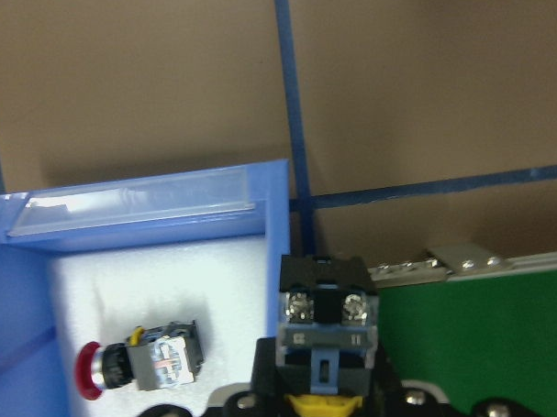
The surface at (51, 396) is how far from the camera? Answer in a sentence.
Answer: The distance between the lens and the surface at (51, 396) is 296 mm.
Please estimate how far the surface at (340, 135) lies from the surface at (345, 115). Answer in a sentence.
Answer: The distance separating the surface at (340, 135) and the surface at (345, 115) is roughly 14 mm.
Distance of the surface at (225, 348) from the lens? Answer in a sentence.
Answer: From the lens, the surface at (225, 348) is about 295 mm away.
Tell me how far into the scene the surface at (3, 246) sits, measured from the camera. Answer in a sentence.
Answer: The camera is separated from the surface at (3, 246) by 267 mm.
